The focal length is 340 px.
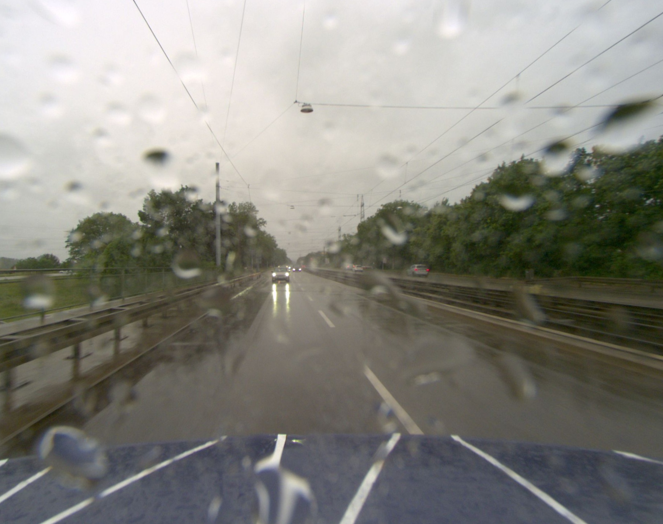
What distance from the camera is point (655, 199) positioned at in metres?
29.6

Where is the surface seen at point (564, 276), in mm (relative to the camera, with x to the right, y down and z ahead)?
(15300, 1012, 25311)

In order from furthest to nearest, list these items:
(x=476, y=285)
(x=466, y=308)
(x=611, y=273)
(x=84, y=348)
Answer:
(x=611, y=273)
(x=476, y=285)
(x=466, y=308)
(x=84, y=348)

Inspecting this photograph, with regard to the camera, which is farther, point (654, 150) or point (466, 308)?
point (654, 150)

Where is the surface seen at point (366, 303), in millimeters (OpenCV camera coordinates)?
(1190, 1604, 13207)

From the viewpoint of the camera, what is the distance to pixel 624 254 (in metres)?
27.1

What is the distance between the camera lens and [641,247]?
25.8 meters

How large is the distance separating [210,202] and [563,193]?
3809 centimetres

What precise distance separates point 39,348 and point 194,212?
3615cm

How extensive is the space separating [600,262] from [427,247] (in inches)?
1211

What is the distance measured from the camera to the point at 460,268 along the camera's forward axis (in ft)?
162

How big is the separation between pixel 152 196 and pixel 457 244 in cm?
3831

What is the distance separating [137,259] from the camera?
2909cm

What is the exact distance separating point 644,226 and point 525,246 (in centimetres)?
847

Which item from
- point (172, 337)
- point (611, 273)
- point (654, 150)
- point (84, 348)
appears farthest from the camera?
point (654, 150)

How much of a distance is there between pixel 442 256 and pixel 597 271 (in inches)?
1027

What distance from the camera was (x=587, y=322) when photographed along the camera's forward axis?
8805 millimetres

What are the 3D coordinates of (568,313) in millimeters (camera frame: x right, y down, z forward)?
(6258, 1403, 10191)

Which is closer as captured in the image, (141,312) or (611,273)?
(141,312)

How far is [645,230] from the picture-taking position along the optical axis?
25277 millimetres

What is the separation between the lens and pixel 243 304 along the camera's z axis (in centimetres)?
1387

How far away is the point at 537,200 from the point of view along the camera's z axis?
125 feet

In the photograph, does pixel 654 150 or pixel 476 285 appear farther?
pixel 654 150
